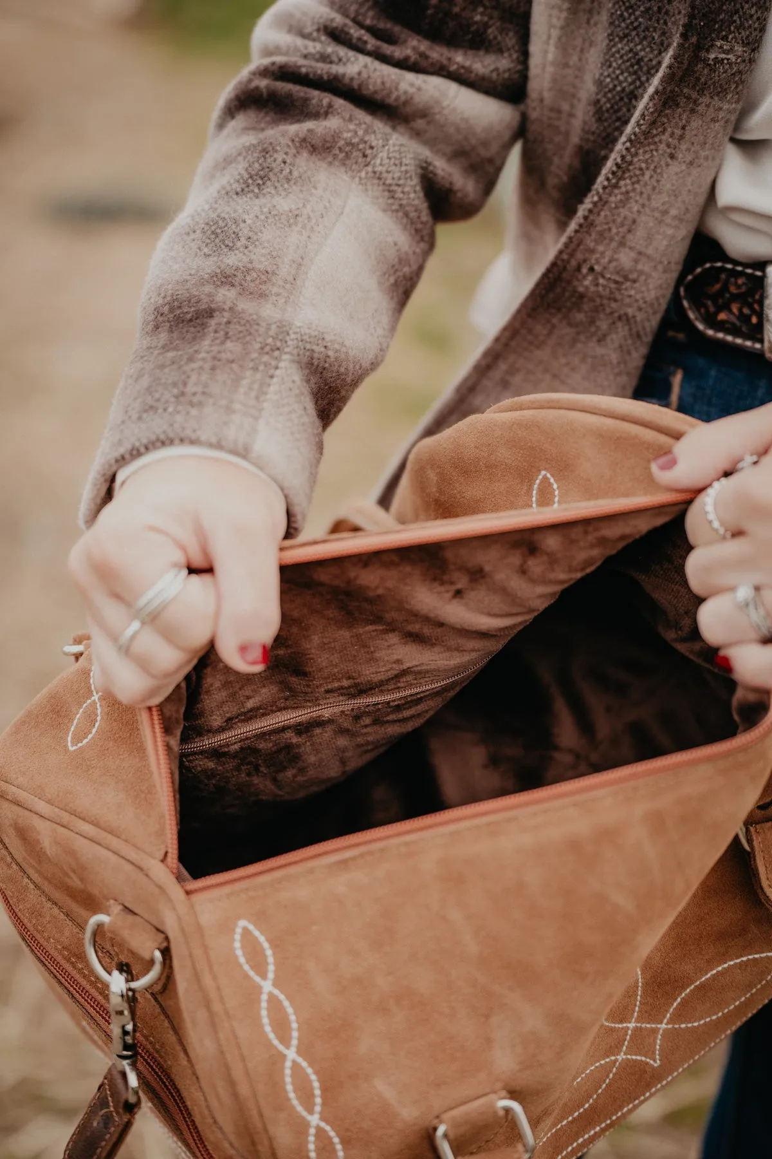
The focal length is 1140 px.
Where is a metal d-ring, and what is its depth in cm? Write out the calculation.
Pixel: (107, 973)
Edge pixels: (85, 934), (153, 983)
Apparent size = sqrt((153 - 85)^2 + (983 - 934)^2) = 84 px
True size ≈ 2.5 cm
Distance = focal length * true size / apparent size = 1140 * 2.5 / 84 = 33.9 cm
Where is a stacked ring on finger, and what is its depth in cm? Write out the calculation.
Pixel: (152, 605)
Edge pixels: (116, 650), (182, 568)
Apparent size = sqrt((182 - 116)^2 + (650 - 568)^2) = 105 px
True size ≈ 2.9 cm
Distance = focal length * true size / apparent size = 1140 * 2.9 / 105 = 31.5 cm
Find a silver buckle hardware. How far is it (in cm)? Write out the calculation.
Pixel: (123, 1002)
Edge pixels: (104, 914), (137, 1103)
Apparent size = sqrt((137 - 104)^2 + (1103 - 914)^2) = 192 px
True size ≈ 5.8 cm
Distance = focal length * true size / apparent size = 1140 * 5.8 / 192 = 34.4 cm
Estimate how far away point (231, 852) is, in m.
0.458
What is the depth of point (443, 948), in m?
0.331
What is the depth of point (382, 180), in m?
0.429
